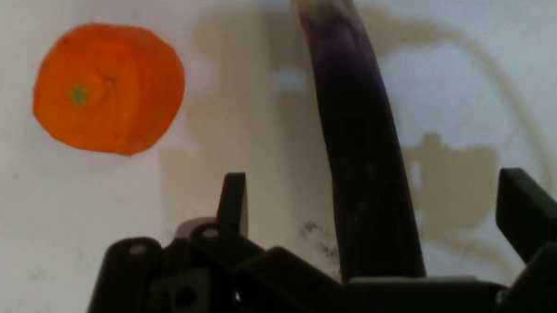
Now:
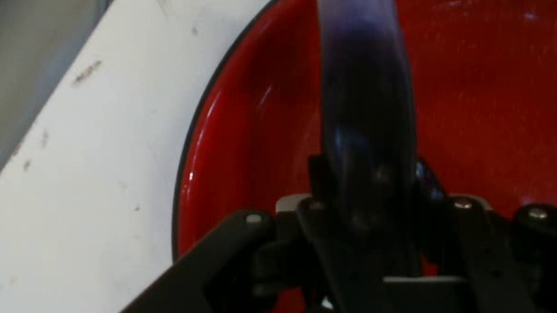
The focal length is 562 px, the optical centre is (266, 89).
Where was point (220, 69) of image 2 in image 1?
out of view
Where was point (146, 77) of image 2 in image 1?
out of view
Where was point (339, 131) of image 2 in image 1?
moved
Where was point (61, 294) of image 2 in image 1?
out of view
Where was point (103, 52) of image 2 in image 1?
out of view
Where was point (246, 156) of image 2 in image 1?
out of view
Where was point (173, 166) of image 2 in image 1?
out of view
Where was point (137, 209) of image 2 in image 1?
out of view
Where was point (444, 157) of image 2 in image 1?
out of view
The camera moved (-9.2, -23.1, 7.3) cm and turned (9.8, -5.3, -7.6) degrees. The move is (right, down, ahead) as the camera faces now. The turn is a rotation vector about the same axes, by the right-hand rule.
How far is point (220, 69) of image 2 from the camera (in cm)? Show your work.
In image 1: out of view, so can't triangulate
Depth: about 24.9 cm
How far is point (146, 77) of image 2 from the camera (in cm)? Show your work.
In image 1: out of view, so can't triangulate
Depth: about 28.0 cm
